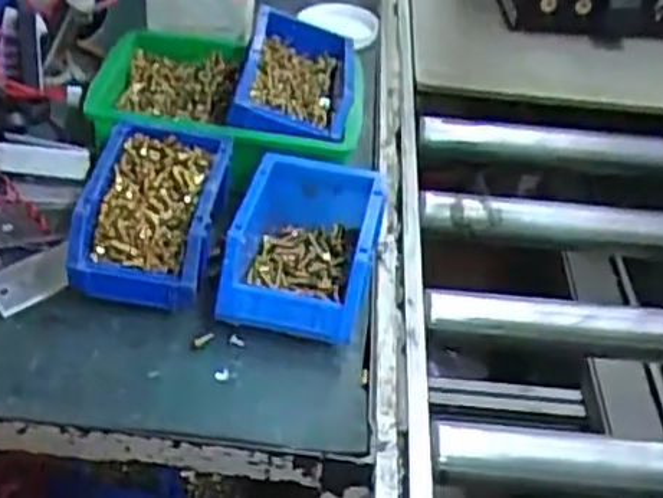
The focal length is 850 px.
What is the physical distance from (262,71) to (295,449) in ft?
1.234

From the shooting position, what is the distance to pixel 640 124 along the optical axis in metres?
1.016

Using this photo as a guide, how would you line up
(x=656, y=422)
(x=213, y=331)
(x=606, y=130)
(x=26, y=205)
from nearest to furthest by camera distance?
1. (x=213, y=331)
2. (x=26, y=205)
3. (x=656, y=422)
4. (x=606, y=130)

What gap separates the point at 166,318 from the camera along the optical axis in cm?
65.2

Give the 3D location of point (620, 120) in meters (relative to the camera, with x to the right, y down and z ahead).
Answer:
(0.344, -0.153, 1.025)

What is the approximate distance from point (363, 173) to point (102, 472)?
487mm

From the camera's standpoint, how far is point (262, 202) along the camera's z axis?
727 millimetres

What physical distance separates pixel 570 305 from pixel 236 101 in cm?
35.4

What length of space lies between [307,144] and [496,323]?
9.22 inches

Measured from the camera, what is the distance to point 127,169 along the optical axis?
2.270 feet

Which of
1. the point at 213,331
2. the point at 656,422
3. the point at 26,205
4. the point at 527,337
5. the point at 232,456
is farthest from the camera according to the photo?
the point at 656,422

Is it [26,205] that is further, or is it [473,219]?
[473,219]

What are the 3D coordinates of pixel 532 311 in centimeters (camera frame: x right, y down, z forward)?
(18.3, 5.7, 78.0)

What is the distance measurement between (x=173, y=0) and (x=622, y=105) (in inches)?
21.46

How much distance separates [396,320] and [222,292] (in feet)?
0.537

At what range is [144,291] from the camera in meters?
0.647

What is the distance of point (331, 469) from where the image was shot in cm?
59.0

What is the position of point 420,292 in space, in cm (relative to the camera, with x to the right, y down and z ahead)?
(8.0, 3.9, 76.4)

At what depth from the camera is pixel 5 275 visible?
657 millimetres

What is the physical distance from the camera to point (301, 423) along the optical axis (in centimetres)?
59.6

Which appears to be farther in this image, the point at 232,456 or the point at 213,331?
the point at 213,331

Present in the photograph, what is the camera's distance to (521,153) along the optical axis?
39.63 inches

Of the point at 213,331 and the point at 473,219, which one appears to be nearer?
the point at 213,331
